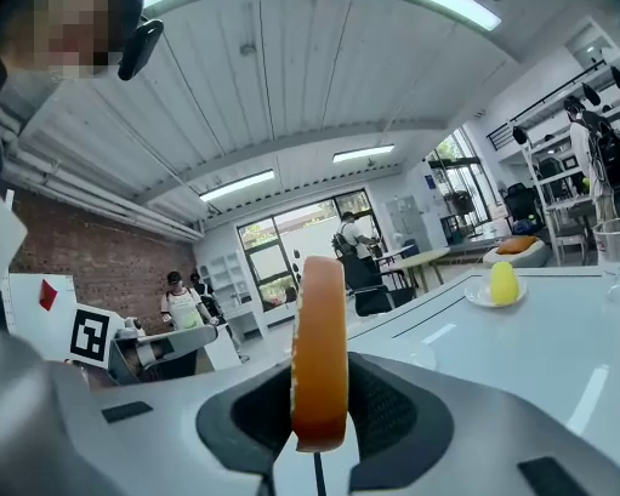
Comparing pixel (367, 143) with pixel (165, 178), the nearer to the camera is pixel (165, 178).
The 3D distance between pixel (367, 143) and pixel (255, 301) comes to 13.5 ft.
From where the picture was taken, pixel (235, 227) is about 14.4 ft away.
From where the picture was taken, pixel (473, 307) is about 0.9 ft away.
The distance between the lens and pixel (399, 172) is 15.2 ft.
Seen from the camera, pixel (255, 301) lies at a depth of 13.2 ft.
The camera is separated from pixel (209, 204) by 11.9 ft.
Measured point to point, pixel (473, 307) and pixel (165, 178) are 11.4 ft apart.
